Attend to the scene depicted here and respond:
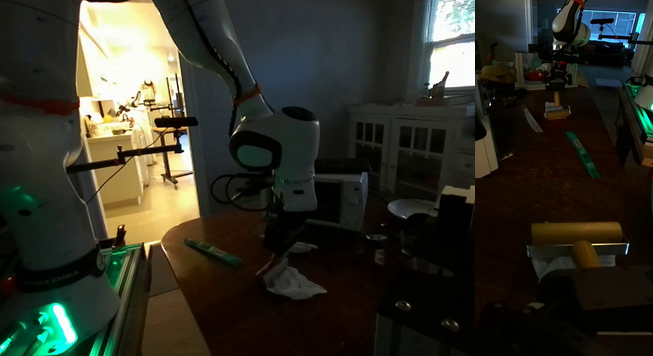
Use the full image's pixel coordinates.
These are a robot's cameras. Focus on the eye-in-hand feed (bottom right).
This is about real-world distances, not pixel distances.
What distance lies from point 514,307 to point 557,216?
0.14m

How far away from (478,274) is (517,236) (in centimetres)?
7.5

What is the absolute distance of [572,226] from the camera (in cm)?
21.7

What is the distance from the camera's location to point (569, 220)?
0.27m

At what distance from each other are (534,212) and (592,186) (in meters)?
0.09

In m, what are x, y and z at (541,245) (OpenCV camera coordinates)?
(-0.025, -0.024, 0.213)

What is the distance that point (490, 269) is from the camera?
26.5 cm

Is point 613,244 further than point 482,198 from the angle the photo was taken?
No

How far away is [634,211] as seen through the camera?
0.29 metres

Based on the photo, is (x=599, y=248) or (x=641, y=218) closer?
(x=599, y=248)

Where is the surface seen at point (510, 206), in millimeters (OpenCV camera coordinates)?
(-72, -81, 260)

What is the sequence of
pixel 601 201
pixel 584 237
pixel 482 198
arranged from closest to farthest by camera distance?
pixel 584 237
pixel 482 198
pixel 601 201

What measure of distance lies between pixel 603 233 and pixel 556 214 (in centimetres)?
8.4

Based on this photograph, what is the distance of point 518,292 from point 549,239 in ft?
0.34

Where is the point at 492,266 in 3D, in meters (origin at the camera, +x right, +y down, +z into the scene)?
(-0.099, -0.001, 0.265)

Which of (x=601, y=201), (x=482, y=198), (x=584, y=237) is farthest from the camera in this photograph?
(x=601, y=201)

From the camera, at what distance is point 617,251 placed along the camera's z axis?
222 millimetres

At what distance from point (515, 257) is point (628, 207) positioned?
0.18 m

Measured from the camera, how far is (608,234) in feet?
0.71

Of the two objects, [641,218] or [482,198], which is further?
[641,218]

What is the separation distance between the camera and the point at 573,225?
0.713 feet

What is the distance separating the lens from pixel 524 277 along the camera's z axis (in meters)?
0.27

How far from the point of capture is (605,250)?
221 millimetres
